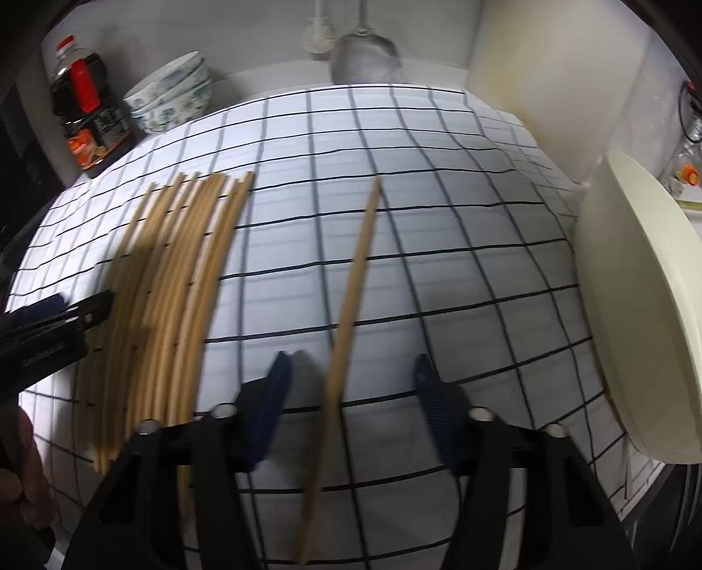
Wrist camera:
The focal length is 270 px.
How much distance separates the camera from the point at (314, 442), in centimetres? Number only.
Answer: 11
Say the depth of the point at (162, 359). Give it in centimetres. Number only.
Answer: 12
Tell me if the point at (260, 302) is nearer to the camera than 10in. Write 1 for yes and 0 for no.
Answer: 1
